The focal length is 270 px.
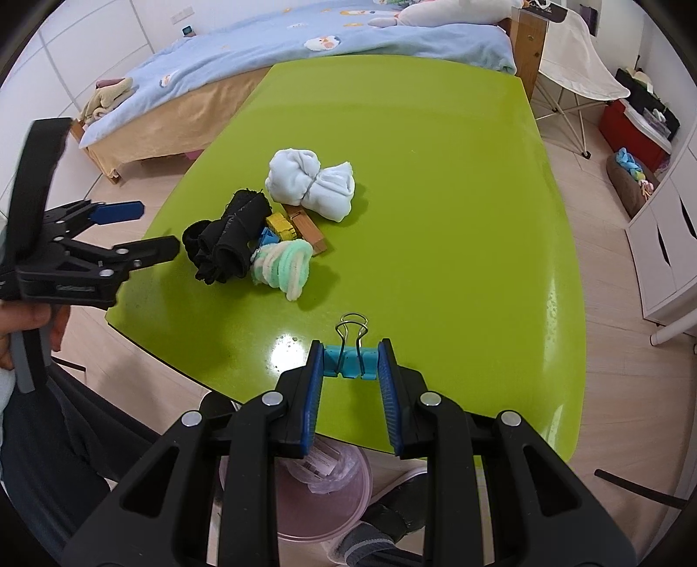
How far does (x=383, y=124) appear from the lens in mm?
264

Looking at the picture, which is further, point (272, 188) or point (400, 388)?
point (272, 188)

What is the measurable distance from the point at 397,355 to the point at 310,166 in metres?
0.139

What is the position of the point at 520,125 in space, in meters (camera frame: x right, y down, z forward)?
(0.228, -0.208, 0.256)

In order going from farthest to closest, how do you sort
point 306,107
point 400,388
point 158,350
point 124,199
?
point 124,199
point 306,107
point 158,350
point 400,388

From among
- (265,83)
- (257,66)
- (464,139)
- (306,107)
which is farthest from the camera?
(257,66)

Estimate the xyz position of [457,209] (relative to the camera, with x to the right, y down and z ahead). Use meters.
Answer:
(0.089, -0.060, 0.201)

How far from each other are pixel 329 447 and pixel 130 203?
19.26 inches

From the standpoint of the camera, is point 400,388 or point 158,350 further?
point 158,350

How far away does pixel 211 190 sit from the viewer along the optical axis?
0.830 feet

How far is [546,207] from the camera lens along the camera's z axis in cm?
19.8

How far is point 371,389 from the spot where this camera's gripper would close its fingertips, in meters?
0.036

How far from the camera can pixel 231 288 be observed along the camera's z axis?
19.2 centimetres

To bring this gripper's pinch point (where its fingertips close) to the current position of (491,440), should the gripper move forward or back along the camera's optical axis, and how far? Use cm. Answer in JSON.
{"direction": "back", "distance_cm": 6.7}

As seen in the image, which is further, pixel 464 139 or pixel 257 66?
pixel 257 66

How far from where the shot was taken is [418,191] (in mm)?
213

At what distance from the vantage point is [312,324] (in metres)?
0.173

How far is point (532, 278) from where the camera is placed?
0.169m

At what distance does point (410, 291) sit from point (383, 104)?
10.14 inches

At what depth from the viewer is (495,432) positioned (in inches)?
2.48

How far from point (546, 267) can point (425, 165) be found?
0.464ft

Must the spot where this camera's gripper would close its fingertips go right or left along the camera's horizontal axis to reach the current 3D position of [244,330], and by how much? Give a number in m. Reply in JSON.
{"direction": "left", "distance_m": 0.074}

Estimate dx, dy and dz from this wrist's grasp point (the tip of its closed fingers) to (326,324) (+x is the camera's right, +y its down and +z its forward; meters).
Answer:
(-0.015, -0.009, 0.042)

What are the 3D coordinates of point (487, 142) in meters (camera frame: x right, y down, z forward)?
(0.155, -0.156, 0.240)

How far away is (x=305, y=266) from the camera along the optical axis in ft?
0.537

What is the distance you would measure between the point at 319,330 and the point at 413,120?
0.840 ft

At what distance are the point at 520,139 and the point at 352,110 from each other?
0.702ft
